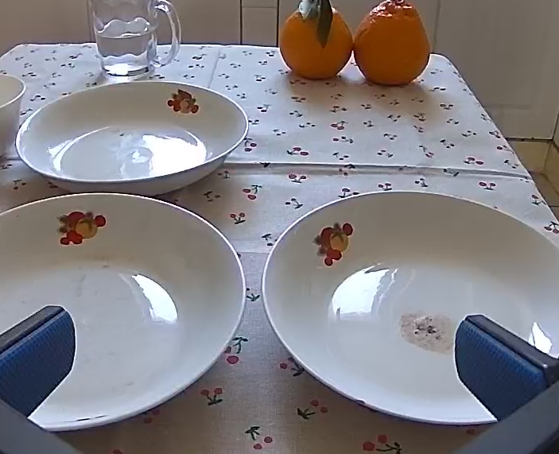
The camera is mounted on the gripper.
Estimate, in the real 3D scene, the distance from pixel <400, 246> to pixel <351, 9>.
about 106.2 centimetres
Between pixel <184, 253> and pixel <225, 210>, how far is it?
about 7.7 centimetres
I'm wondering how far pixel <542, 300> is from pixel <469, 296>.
about 4.4 centimetres
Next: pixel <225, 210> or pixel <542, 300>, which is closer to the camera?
pixel <542, 300>
